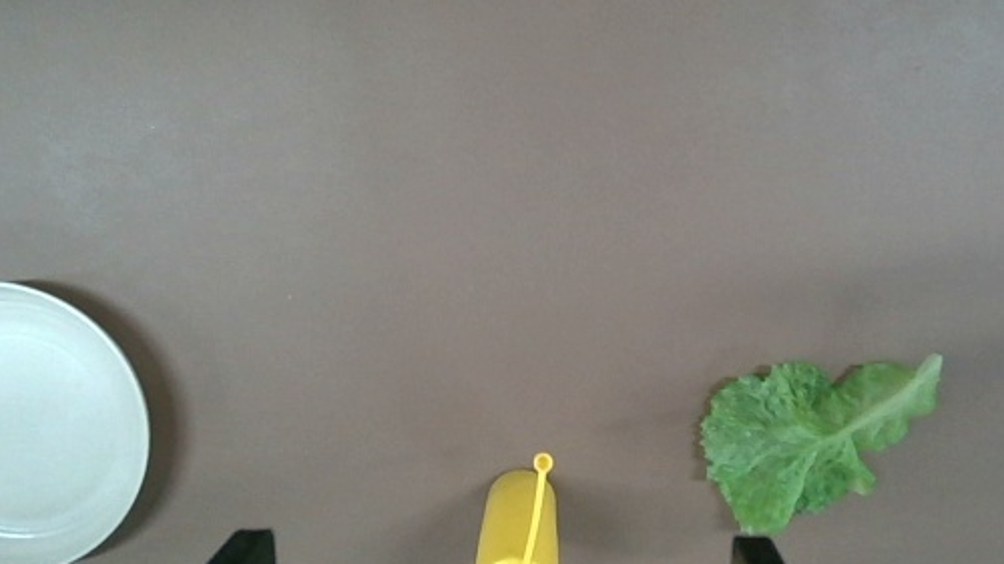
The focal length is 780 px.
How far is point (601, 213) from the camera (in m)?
0.531
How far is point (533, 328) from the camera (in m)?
0.537
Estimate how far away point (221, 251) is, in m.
0.523
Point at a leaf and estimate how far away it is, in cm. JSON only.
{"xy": [808, 436], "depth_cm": 53.0}
